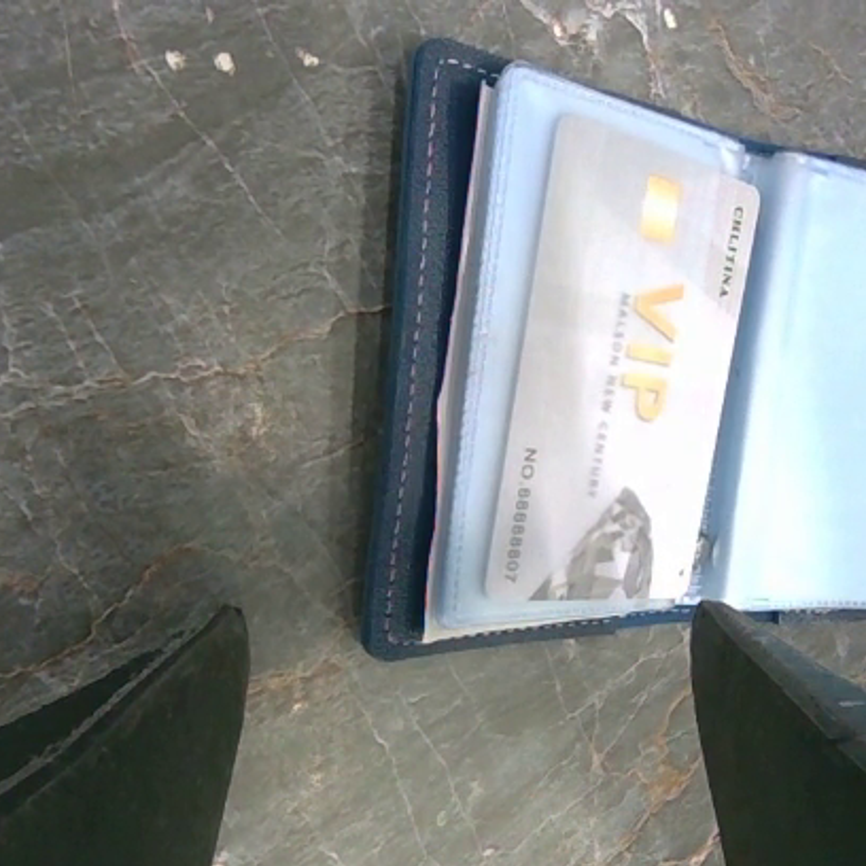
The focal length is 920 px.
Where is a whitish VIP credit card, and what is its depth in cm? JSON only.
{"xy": [646, 232], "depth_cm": 16.9}
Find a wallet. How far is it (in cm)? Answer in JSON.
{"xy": [864, 404], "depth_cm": 20.8}
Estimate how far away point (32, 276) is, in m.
0.128
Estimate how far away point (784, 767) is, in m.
0.103
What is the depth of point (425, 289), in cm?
15.0
